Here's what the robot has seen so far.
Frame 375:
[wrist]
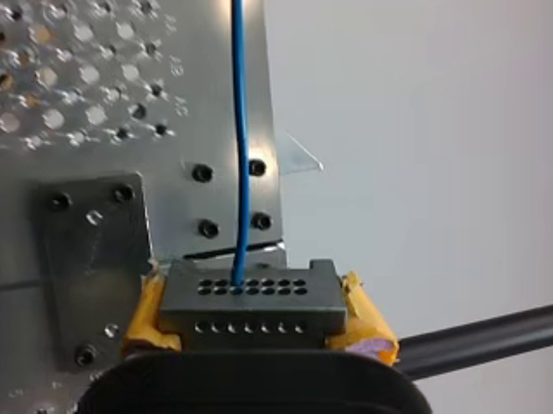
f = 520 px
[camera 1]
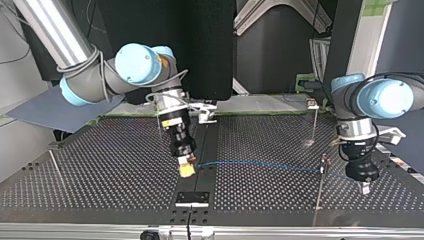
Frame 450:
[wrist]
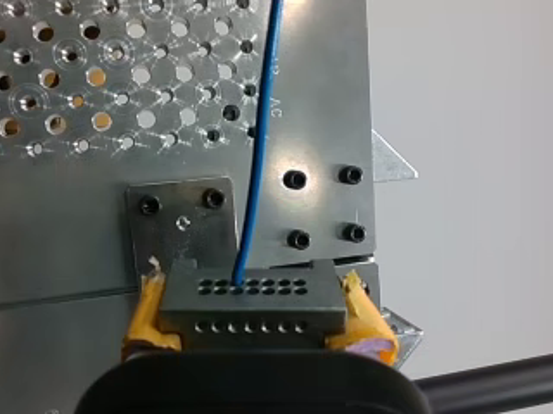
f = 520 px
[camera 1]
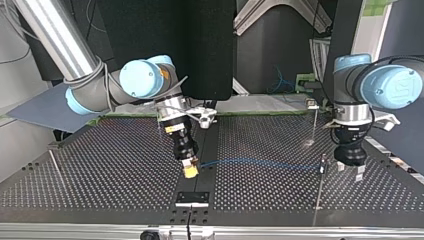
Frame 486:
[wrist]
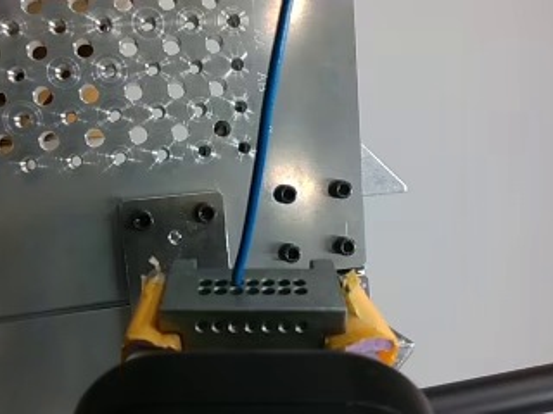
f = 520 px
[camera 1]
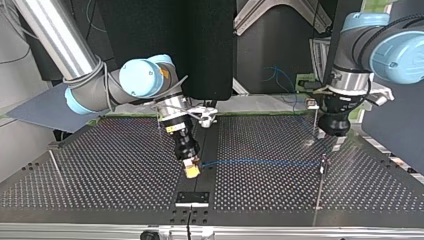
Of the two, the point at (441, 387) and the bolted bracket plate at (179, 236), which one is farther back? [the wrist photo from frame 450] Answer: The point at (441, 387) is farther.
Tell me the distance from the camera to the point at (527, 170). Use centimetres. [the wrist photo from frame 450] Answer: About 33.9 cm.
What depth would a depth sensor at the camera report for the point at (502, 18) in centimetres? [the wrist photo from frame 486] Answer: 33.0 cm.
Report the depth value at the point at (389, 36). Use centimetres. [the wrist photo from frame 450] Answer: About 30.1 cm.
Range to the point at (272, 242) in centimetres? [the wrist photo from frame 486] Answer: That's 26.5 cm.
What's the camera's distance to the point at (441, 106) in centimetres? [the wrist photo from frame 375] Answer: Estimated at 36.0 cm.
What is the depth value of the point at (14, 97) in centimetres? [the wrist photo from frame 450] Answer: 22.4 cm from the camera.
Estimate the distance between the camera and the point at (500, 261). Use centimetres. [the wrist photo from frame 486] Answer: The point at (500, 261) sits about 34.6 cm away.
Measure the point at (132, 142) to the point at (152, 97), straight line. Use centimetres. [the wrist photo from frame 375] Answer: 2.5 cm
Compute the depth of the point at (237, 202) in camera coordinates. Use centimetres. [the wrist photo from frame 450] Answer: Approximately 25.5 cm.
